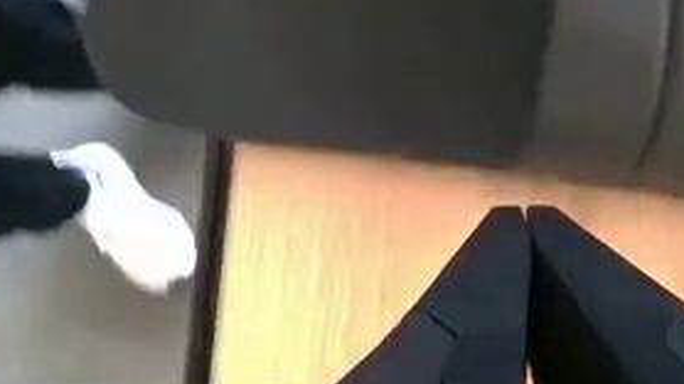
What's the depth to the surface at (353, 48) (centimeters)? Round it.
20
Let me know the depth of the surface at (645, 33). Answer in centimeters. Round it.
15
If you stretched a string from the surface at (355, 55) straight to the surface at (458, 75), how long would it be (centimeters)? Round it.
3
